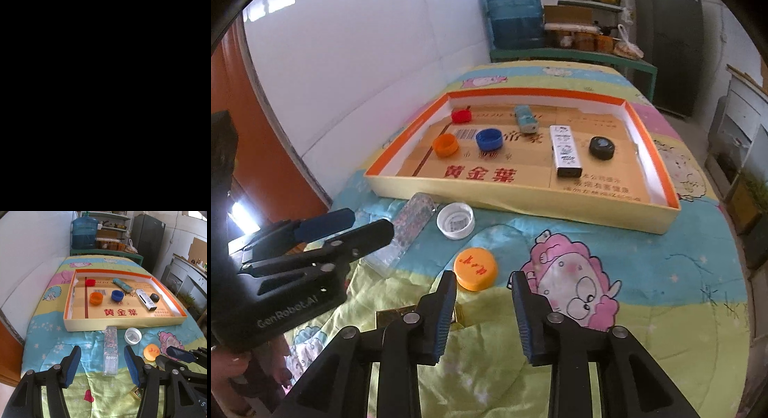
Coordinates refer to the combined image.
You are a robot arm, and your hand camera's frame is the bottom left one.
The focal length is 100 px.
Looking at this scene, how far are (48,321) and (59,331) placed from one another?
3.6 cm

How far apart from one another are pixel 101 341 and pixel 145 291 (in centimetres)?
23.8

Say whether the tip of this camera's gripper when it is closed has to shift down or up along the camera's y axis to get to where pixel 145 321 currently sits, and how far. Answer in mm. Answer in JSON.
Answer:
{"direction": "up", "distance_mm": 34}

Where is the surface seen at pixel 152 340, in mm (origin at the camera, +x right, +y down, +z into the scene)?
(97, 49, 171)

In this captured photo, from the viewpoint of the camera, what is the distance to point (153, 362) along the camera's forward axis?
5.42 inches

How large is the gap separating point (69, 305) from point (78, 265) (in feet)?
1.116

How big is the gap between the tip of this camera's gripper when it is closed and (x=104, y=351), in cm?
0.9

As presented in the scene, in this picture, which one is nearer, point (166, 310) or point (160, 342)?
point (160, 342)

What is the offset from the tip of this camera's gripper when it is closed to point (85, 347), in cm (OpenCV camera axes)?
(-2.8, 0.8, 1.9)

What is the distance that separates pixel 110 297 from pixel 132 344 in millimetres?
129

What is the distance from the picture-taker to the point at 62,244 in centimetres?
44.4

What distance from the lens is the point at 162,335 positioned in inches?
7.15

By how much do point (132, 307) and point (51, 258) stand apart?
1.156 feet

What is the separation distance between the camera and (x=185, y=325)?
21.8 cm

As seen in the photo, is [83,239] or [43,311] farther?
[83,239]

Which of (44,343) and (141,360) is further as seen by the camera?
(44,343)

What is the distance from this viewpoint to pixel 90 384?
0.352 feet

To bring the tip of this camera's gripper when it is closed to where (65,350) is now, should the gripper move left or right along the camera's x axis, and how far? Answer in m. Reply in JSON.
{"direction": "left", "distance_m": 0.059}

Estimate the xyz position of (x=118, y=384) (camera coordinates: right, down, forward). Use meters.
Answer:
(0.022, 0.098, 0.111)

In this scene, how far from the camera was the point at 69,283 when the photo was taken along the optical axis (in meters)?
0.287

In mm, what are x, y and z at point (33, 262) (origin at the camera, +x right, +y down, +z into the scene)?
(-177, -136, 176)

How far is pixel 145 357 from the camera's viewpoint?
143mm

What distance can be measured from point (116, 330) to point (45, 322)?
0.138 m

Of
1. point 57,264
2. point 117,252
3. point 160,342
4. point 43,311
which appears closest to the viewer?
point 160,342

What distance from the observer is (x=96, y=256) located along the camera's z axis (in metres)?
0.629

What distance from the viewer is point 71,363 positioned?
0.080 metres

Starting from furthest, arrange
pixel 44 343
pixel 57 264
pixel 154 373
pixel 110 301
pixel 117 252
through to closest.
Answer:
pixel 117 252
pixel 57 264
pixel 110 301
pixel 44 343
pixel 154 373
